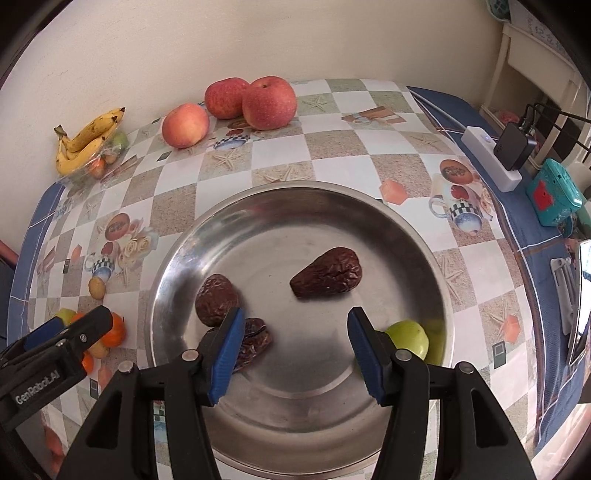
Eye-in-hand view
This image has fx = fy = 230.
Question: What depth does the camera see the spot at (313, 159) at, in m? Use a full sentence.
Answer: Along the camera's viewing axis, the spot at (313, 159) is 0.235 m out.

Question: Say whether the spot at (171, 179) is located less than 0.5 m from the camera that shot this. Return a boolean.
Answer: true

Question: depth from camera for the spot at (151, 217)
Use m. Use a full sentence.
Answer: Seen from the camera, the spot at (151, 217) lies at a depth of 0.234 m.

